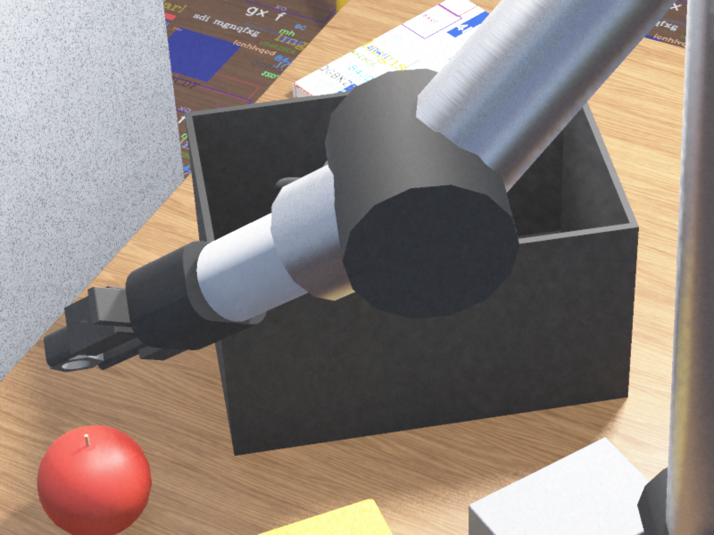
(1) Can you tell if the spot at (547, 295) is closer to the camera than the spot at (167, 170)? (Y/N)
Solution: Y.
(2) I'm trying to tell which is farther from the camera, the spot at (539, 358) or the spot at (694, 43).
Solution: spot at (539, 358)
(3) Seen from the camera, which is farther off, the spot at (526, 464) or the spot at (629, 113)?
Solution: spot at (629, 113)
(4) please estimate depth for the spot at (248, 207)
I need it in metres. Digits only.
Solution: 1.69
